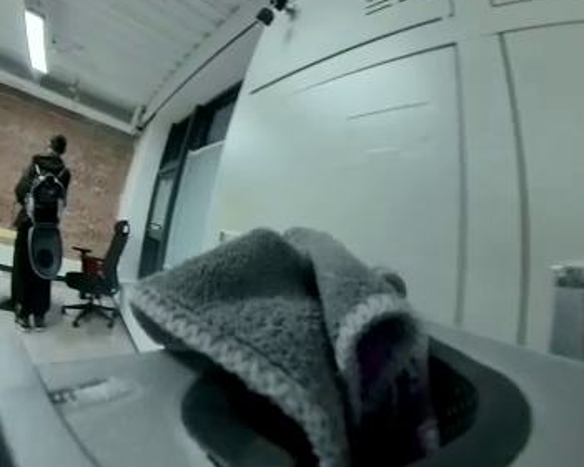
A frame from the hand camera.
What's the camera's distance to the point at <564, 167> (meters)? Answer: The camera is 0.068 m from the point at <564, 167>.
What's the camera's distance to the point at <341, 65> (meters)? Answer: The camera is 0.190 m from the point at <341, 65>.
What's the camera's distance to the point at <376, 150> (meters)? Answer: The camera is 0.152 m from the point at <376, 150>.
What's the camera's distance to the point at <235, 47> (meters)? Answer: The camera is 1.771 m from the point at <235, 47>.
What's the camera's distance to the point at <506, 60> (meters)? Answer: The camera is 0.086 m from the point at <506, 60>.
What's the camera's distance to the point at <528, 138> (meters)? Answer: The camera is 0.081 m from the point at <528, 138>.
